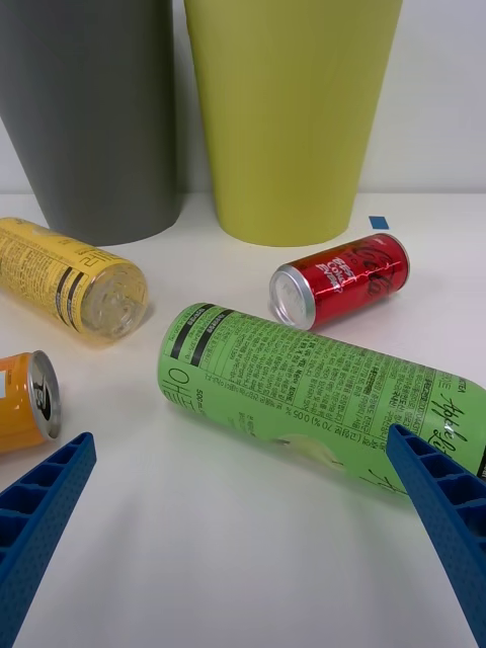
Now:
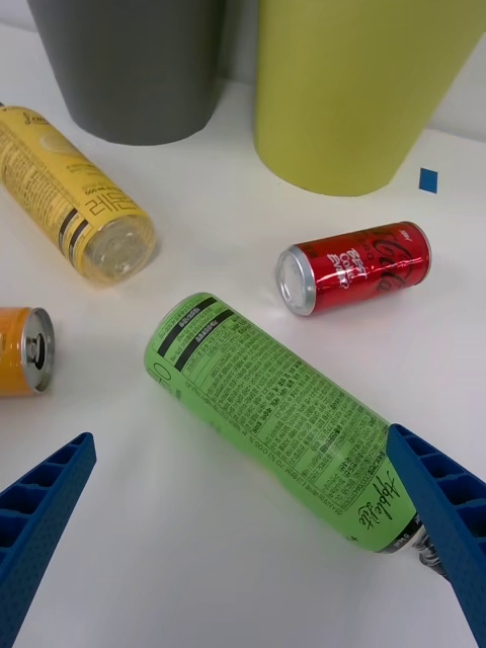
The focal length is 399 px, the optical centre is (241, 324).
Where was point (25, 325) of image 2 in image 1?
[30, 366]
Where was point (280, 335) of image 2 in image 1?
hidden
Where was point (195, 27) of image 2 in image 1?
[155, 140]
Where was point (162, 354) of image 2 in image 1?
[176, 356]
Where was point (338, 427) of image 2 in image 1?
[374, 369]
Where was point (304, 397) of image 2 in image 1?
[330, 352]
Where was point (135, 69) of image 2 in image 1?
[109, 177]
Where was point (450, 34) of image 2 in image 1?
[354, 92]
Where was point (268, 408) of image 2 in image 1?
[297, 370]
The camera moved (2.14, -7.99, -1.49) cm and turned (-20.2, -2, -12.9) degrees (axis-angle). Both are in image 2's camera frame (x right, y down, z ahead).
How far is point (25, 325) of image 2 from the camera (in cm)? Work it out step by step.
Same point in image 1: (30, 366)
Lens distortion: small
Without the rotation = (30, 366) rotated by (20.2, 2, 12.9) degrees = (50, 176)
Shift in y = 176 - 325 = -149 px
Pixels from centre = 176 - 324 = -148 px
Depth = (focal length * move down - pixels from centre * move ahead) / shift = (399 * (-7.99) - (-148) * (-1.49)) / (-149) = (-3188.01 - 220.52) / (-149) = -3408.53 / (-149) = 22.9 cm
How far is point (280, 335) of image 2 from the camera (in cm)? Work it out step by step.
Same point in image 1: hidden, so can't triangulate
Estimated depth: about 29.4 cm
